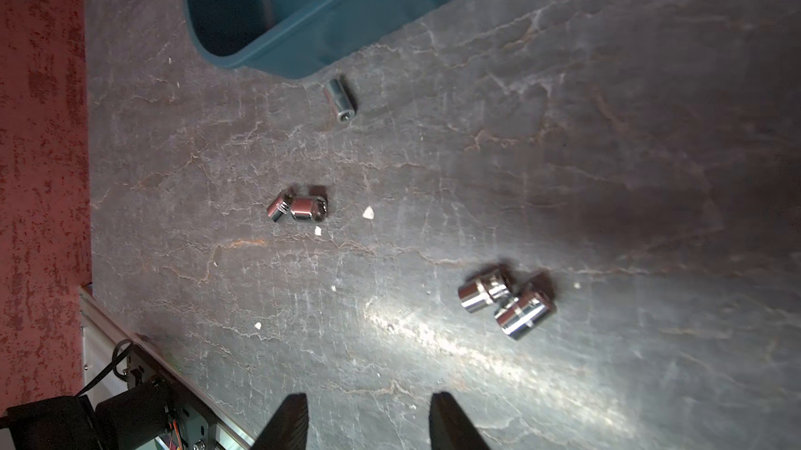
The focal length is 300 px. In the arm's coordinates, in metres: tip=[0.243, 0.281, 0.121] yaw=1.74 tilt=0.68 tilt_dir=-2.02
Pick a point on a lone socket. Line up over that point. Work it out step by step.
Lone socket: at (341, 99)
Going straight down, the gripper lands at: (464, 314)
Error right in the image ~ -0.081 m
Error up in the image ~ 0.127 m
Image right, in the arm's axes = (cos(yaw), sin(yaw)) = (cos(1.74), sin(1.74)) = (-0.168, 0.986)
Image up, in the arm's axes = (-sin(yaw), cos(yaw)) = (-0.986, -0.168)
Move = error right * image right + error up * image up = -0.081 * (-0.168, 0.986) + 0.127 * (-0.986, -0.168) = (-0.112, -0.101) m
New position = tip + move = (0.243, 0.281) + (-0.112, -0.101) = (0.131, 0.180) m
Length of the move = sqrt((-0.112)**2 + (-0.101)**2) = 0.151 m
Lined up to begin with (within 0.02 m)? 0.151 >= 0.02, so no
